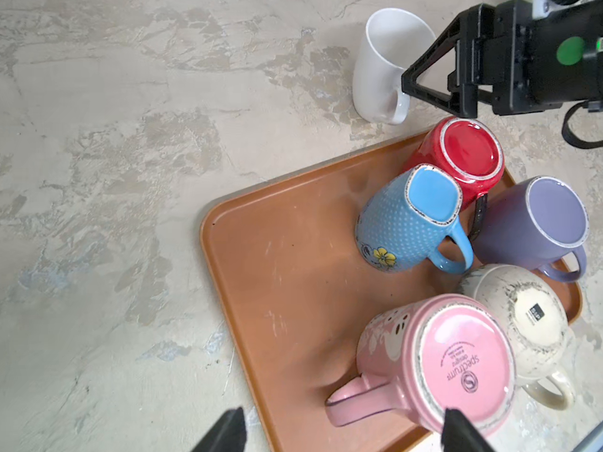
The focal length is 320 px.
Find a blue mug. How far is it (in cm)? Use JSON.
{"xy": [410, 226], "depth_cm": 27.0}
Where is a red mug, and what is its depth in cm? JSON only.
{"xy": [463, 152], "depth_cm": 32.1}
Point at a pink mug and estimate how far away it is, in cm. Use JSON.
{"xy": [448, 363], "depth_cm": 21.3}
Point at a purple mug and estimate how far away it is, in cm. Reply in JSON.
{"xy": [537, 221], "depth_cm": 30.7}
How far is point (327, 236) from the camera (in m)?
0.345
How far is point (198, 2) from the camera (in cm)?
42.3
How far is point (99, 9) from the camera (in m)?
0.386
